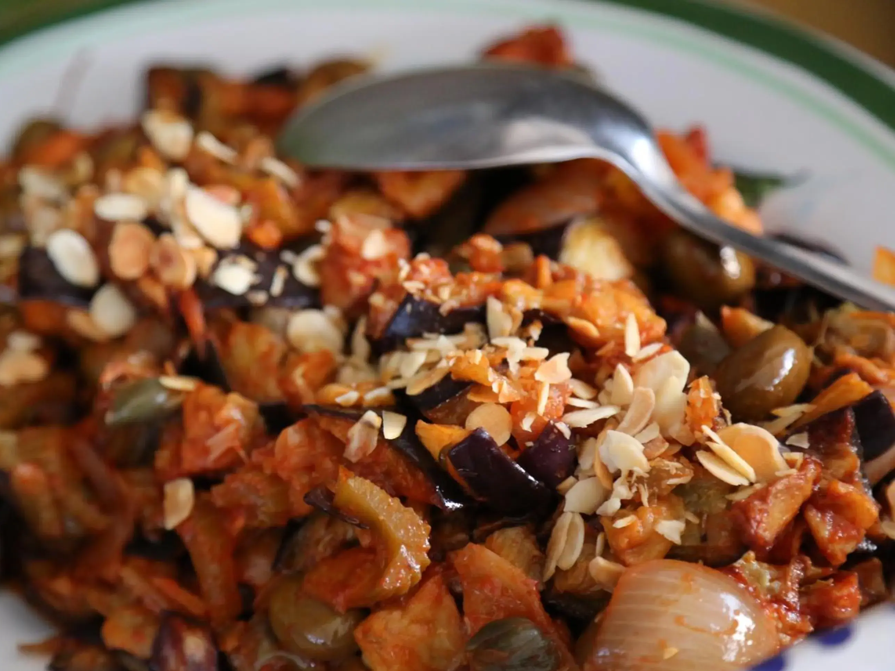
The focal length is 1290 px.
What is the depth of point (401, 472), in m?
0.220
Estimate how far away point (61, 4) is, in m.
0.315
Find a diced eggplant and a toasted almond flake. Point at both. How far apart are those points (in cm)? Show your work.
Diced eggplant: at (411, 454), depth ~ 21.9 cm
Toasted almond flake: at (213, 219), depth ~ 25.4 cm
Offset across the image ~ 5.8 cm
Depth offset = 25.4 - 21.9 = 3.5 cm
Total distance = sqrt(offset across the image**2 + depth offset**2) = sqrt(5.8**2 + 3.5**2) = 6.8 cm
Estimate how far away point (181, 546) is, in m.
0.241
